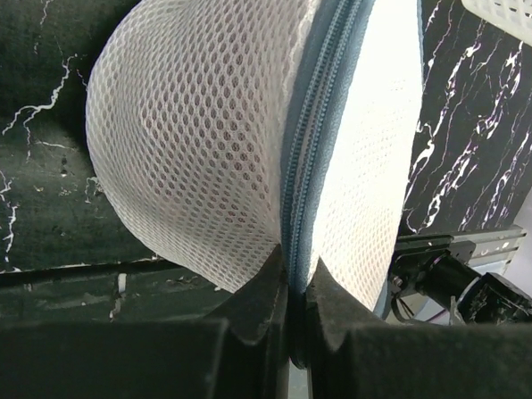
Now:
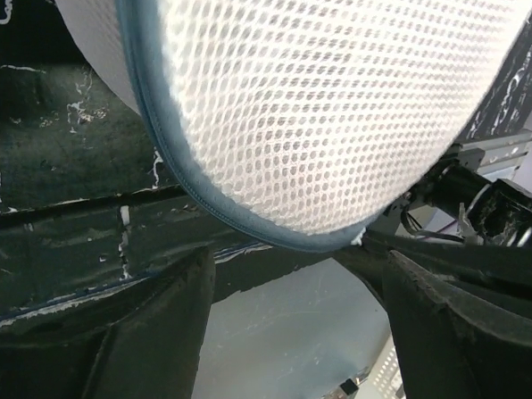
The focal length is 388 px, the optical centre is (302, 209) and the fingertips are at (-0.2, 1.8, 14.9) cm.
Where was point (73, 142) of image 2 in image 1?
[86, 211]
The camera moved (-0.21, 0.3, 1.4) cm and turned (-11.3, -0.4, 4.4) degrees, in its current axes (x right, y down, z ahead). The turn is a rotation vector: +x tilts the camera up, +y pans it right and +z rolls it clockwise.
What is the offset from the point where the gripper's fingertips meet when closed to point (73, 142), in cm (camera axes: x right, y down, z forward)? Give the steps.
Same point in image 1: (86, 211)
Lens distortion: small
Without the rotation = (86, 211) rotated by (11.3, 0.4, -4.4) degrees = (84, 151)
Parallax in x = 84 − 73 = 11 px
Pixels from centre = 84 − 302 = -218 px
Depth = (focal length × move right − pixels from centre × move ahead) ÷ parallax = (388 × (-0.21) − (-218) × 1.4) ÷ 11 = (-81.48 − (-305.2)) ÷ 11 = 223.72 ÷ 11 = 20.3 cm
Right of the camera ≈ -12.1 cm
Down from the camera ≈ -3.6 cm
From the fingertips = (right, down, depth) − fingertips = (-12.1, -3.6, 20.3) − (-0.2, 1.8, 14.9) = (-11.9, -5.4, 5.4) cm
Between the fingers? no
